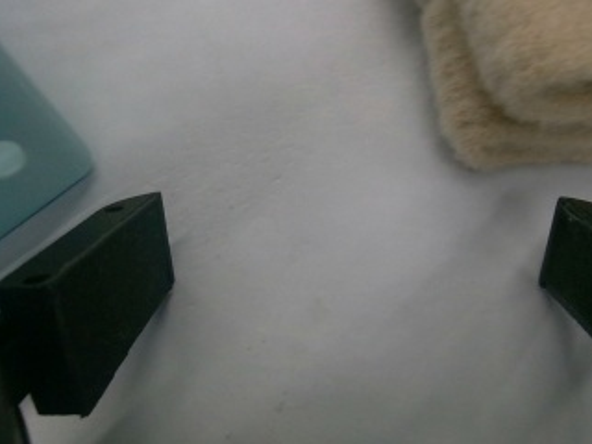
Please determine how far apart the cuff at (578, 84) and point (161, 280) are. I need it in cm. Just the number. 9.9
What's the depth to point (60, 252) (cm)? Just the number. 6.7
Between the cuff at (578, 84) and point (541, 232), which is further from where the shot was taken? point (541, 232)
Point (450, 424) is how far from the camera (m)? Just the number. 0.084
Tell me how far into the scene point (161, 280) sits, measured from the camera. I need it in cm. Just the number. 9.0
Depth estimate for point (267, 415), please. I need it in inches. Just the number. 3.5
